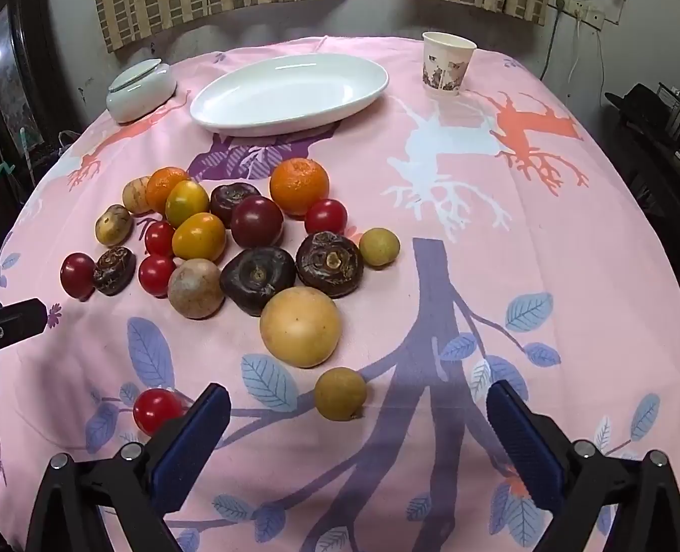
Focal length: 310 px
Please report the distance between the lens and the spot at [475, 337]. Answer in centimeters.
17.9 cm.
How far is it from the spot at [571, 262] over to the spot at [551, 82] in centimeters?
112.5 cm.
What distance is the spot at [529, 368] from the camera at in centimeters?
16.3 cm.
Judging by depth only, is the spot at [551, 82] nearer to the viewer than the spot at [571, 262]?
No.
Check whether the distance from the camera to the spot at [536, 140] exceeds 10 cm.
Yes.
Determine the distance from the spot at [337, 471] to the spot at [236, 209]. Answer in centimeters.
18.2 cm.
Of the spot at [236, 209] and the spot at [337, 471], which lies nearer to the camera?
The spot at [337, 471].
